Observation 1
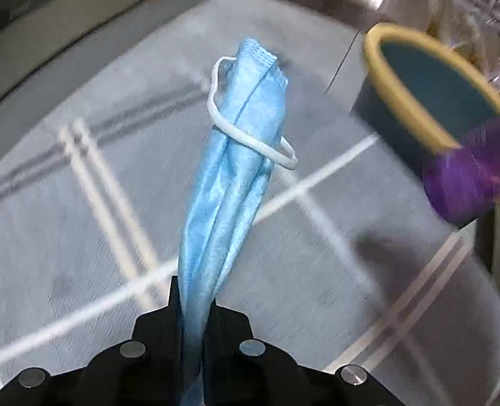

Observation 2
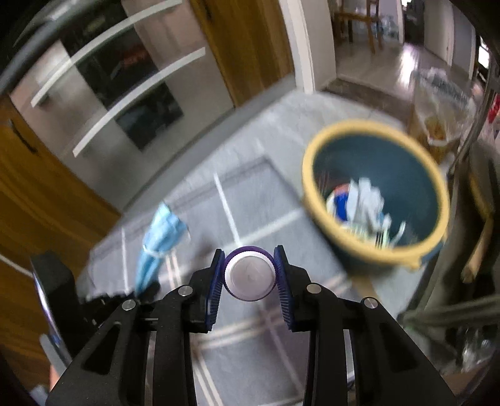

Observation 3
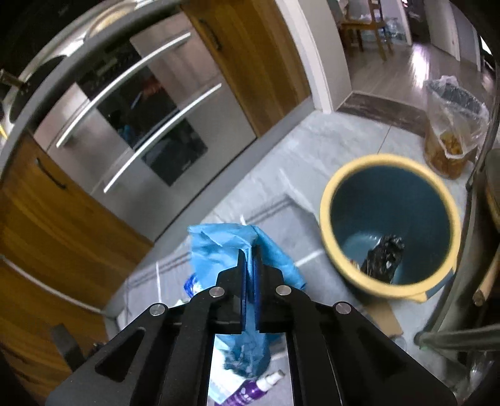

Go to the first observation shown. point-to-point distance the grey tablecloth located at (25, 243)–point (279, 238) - 174 millimetres
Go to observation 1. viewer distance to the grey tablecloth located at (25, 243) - 179 millimetres
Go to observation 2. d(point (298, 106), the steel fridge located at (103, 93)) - 786 millimetres
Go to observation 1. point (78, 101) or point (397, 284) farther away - point (78, 101)
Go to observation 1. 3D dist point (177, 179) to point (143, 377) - 169 millimetres
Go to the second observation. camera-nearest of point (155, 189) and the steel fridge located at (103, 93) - the steel fridge located at (103, 93)
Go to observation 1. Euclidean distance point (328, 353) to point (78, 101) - 609 millimetres
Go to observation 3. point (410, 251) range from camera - 327 millimetres
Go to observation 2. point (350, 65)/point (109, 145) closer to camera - point (109, 145)
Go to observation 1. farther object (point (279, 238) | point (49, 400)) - point (279, 238)
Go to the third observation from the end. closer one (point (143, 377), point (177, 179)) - point (143, 377)
